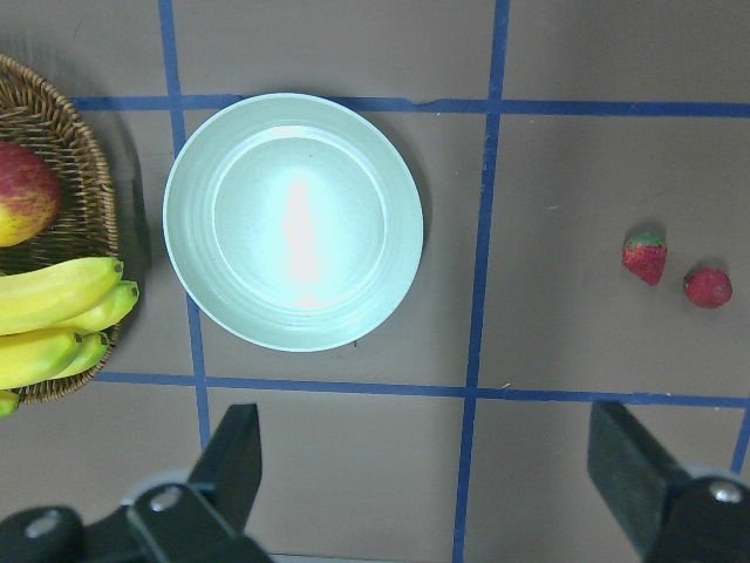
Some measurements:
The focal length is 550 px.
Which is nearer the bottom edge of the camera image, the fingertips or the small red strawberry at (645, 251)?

The fingertips.

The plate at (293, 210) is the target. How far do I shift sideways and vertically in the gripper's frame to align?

Left: 8.9 centimeters and up: 3.6 centimeters.

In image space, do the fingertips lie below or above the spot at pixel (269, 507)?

Above.

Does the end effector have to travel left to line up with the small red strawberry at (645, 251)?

No.

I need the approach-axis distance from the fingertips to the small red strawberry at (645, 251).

25.6 centimeters.

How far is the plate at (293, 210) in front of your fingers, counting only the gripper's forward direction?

28.0 centimeters.

